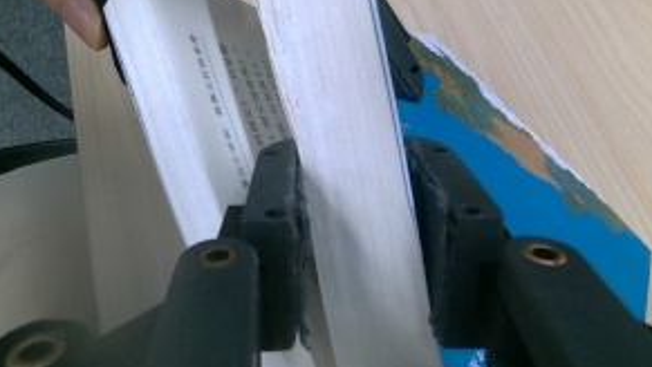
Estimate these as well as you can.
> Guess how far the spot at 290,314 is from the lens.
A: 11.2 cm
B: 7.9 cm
B
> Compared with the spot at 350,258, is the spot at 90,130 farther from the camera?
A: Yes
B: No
A
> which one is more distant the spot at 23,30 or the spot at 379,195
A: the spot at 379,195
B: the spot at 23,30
B
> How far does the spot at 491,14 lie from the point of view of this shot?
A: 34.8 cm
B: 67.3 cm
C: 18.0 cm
A
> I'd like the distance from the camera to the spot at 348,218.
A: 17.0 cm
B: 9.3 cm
B
